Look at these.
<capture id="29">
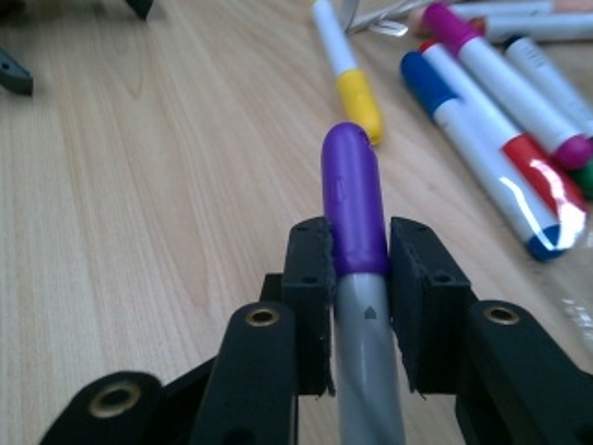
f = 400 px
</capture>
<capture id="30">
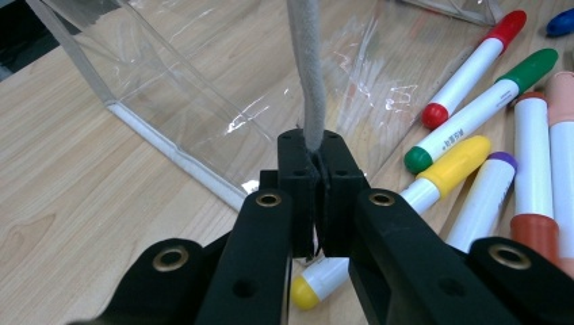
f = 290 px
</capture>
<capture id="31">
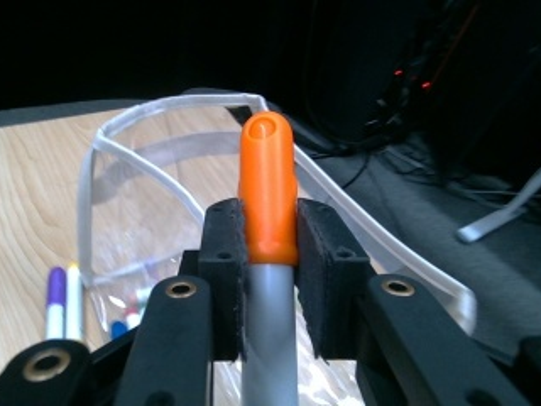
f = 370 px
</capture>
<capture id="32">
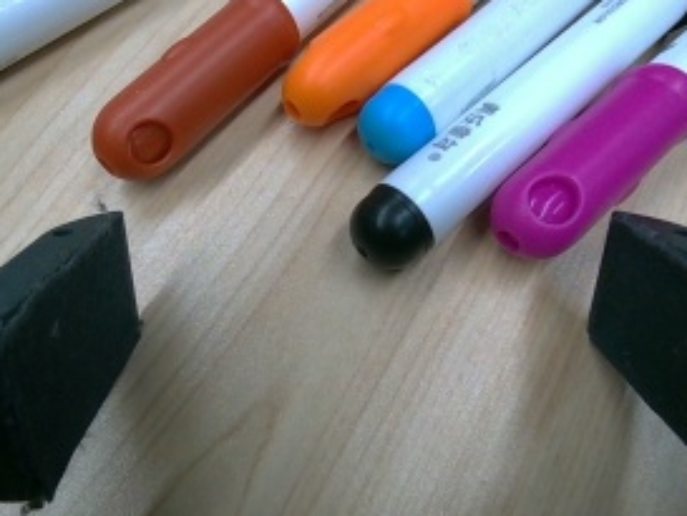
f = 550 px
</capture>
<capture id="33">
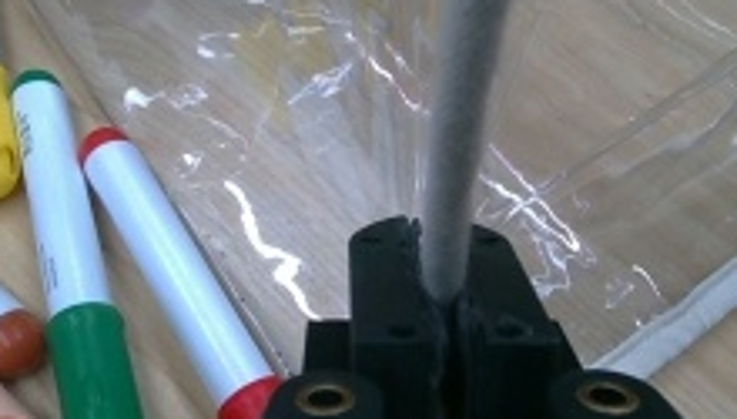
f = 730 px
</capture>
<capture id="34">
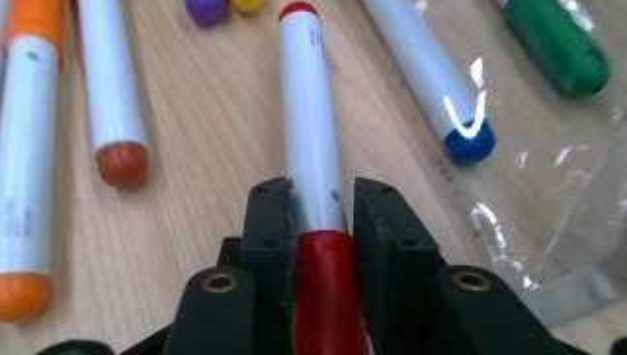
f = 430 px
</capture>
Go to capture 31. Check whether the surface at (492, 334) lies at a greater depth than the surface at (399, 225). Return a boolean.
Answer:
false
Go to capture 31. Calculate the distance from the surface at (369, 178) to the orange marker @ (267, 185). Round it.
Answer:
about 179cm
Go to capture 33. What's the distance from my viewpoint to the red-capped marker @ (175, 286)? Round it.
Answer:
about 17cm
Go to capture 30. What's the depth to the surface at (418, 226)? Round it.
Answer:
about 7cm
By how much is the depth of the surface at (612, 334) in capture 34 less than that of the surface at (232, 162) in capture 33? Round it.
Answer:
9cm
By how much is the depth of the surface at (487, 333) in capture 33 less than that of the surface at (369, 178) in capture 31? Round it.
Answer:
176cm
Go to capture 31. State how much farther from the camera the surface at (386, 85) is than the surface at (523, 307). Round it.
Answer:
about 24cm
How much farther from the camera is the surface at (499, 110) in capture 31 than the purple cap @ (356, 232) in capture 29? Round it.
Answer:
152cm
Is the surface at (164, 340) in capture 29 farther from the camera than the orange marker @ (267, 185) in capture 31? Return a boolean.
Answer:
true
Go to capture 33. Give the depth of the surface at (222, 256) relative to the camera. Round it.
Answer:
about 19cm
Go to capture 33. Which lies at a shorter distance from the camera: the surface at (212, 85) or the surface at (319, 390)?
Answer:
the surface at (319, 390)
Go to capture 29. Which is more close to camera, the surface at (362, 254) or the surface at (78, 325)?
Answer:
the surface at (362, 254)
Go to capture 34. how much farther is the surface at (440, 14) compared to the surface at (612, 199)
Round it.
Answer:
about 3cm
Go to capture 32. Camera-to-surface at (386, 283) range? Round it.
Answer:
about 10cm
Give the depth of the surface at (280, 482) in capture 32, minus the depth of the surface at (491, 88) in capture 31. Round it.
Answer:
-156cm
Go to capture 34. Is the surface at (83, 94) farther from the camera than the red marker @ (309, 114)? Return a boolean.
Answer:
true
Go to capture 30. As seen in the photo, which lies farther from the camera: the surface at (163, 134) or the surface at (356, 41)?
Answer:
the surface at (356, 41)
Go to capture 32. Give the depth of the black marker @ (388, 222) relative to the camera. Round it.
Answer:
about 9cm
